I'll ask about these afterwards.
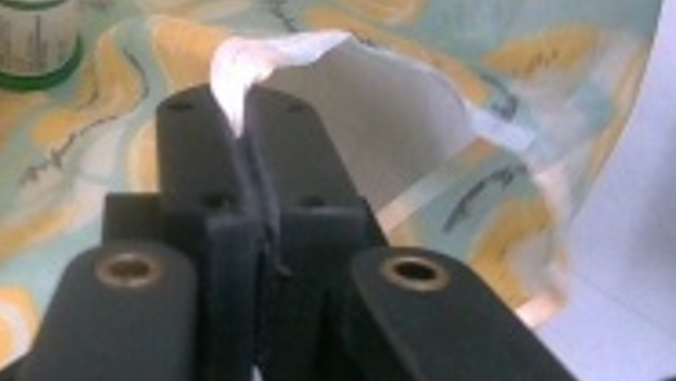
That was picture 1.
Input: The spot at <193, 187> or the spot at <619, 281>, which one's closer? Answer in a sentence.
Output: Of the two, the spot at <619, 281> and the spot at <193, 187>, the one nearest the camera is the spot at <193, 187>.
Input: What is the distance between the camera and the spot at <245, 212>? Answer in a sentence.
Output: The depth of the spot at <245, 212> is 7.5 cm.
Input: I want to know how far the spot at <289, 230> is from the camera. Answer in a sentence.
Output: The spot at <289, 230> lies at roughly 7.4 cm from the camera.
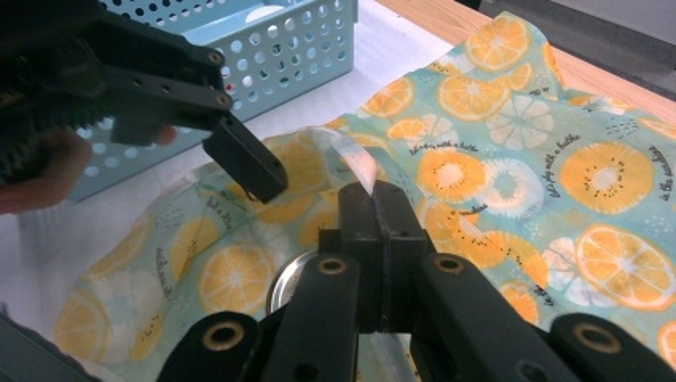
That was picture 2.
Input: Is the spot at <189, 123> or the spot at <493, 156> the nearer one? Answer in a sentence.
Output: Between the spot at <493, 156> and the spot at <189, 123>, the nearer to the camera turns out to be the spot at <189, 123>.
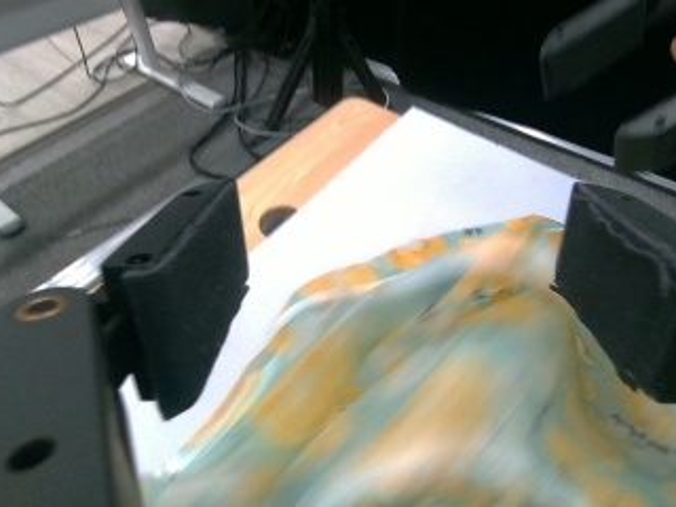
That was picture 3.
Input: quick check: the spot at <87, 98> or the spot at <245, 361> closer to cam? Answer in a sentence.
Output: Depth-wise, of the spot at <87, 98> and the spot at <245, 361>, the nearer is the spot at <245, 361>.
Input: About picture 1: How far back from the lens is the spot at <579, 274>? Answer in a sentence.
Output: The range from the camera to the spot at <579, 274> is 30.9 cm.
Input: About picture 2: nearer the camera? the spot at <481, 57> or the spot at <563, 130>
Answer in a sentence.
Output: Out of the spot at <481, 57> and the spot at <563, 130>, closest to the camera is the spot at <563, 130>.
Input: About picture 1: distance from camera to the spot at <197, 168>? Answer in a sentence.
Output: As far as I can tell, the spot at <197, 168> is 8.1 cm from the camera.
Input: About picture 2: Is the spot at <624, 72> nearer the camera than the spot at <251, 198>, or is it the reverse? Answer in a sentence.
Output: Depth-wise, of the spot at <624, 72> and the spot at <251, 198>, the nearer is the spot at <251, 198>.
